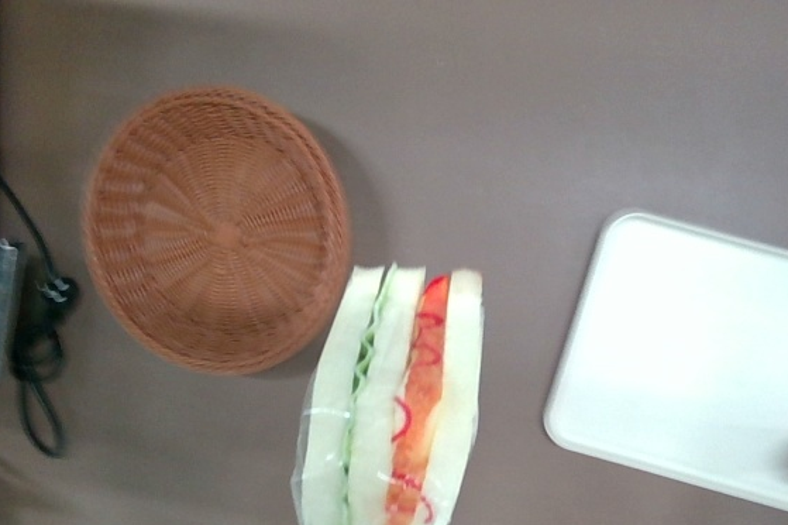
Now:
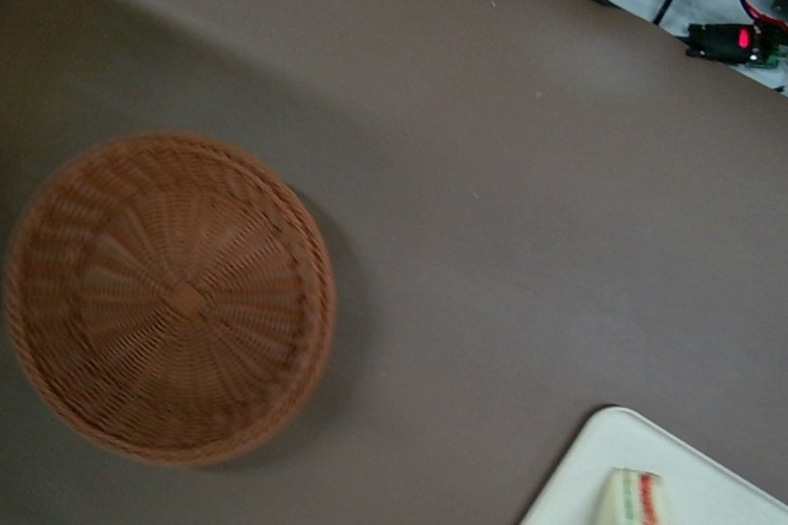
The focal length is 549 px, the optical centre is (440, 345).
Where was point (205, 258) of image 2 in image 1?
[231, 195]
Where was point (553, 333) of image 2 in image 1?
[546, 166]
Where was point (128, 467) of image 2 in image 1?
[226, 392]
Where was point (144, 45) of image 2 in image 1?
[131, 34]
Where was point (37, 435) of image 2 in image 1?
[151, 385]
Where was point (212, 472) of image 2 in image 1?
[291, 377]
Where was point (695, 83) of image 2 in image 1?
out of view
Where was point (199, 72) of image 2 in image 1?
[179, 41]
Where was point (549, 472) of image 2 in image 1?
[580, 295]
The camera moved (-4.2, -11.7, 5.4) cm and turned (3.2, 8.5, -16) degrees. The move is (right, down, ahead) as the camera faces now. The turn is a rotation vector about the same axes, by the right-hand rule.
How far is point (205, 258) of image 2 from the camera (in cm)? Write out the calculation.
Same point in image 1: (231, 195)
Lens distortion: small
With the camera's turn undone = (231, 195) rotated by (-3.2, -8.5, 16) degrees = (186, 153)
Parallax in y = 153 - 258 = -105 px
Pixels from centre = 153 - 345 = -192 px
Depth = (focal length × move down - pixels from centre × move ahead) / parallax = (549 × (-11.7) - (-192) × 5.4) / (-105) = (-6423.3 - (-1036.8)) / (-105) = -5386.5 / (-105) = 51.3 cm
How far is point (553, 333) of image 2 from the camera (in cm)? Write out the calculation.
Same point in image 1: (546, 166)
Lens distortion: small
With the camera's turn undone = (546, 166) rotated by (-3.2, -8.5, 16) degrees = (502, 226)
Parallax in y = 226 - 333 = -107 px
Pixels from centre = 226 - 345 = -119 px
Depth = (focal length × move down - pixels from centre × move ahead) / parallax = (549 × (-11.7) - (-119) × 5.4) / (-107) = (-6423.3 - (-642.6)) / (-107) = -5780.7 / (-107) = 54.0 cm
